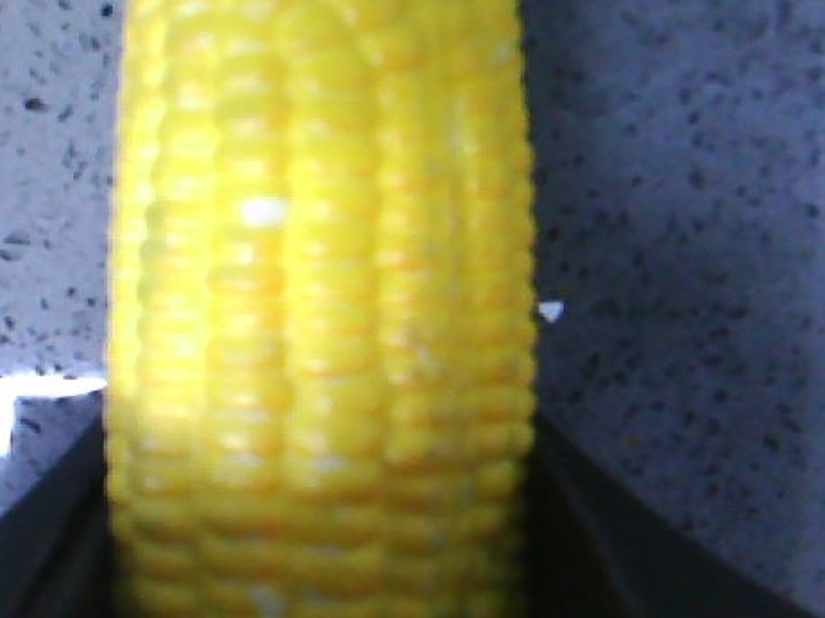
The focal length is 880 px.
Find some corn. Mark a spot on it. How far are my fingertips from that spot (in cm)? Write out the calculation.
Where the fingertips would meet: pixel (319, 468), depth ≈ 11.7 cm
Corn: pixel (321, 350), depth ≈ 7.7 cm
Forward = object depth - fingertip depth = 7.7 - 11.7 = -4.0 cm
Right of the fingertips ≈ -0.1 cm
Down from the fingertips ≈ -2.1 cm
Straight-line distance = √(forward² + right² + down²) = √((-4.0)² + (-0.1)² + (-2.1)²) = 4.5 cm
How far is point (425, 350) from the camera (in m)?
0.079
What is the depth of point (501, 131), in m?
0.087
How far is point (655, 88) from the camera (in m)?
0.130
